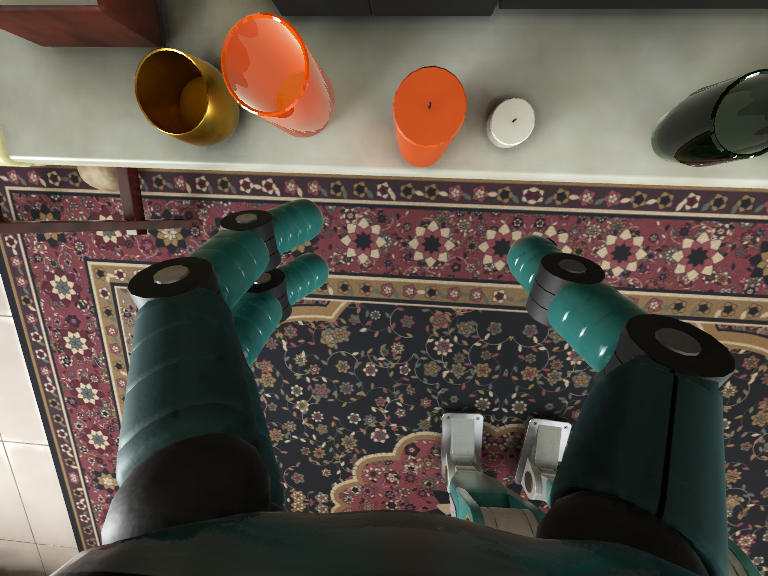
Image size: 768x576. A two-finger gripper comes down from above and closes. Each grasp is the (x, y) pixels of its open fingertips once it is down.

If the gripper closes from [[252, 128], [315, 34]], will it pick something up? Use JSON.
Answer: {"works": true}

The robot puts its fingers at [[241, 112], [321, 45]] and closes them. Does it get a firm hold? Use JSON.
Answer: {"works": true}

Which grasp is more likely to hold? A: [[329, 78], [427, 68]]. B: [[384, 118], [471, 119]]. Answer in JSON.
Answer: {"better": "B", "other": "finger_hits_object"}

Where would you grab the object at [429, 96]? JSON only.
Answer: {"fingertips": [[378, 108], [476, 127]]}

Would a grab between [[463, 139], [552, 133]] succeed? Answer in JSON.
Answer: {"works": false, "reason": "blocked"}

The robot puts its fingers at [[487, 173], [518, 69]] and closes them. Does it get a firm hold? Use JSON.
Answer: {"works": true}

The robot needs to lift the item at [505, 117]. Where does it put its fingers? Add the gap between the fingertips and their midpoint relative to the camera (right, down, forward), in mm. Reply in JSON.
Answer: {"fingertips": [[489, 96], [526, 153]], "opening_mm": 59, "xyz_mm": [111, -145, 285]}

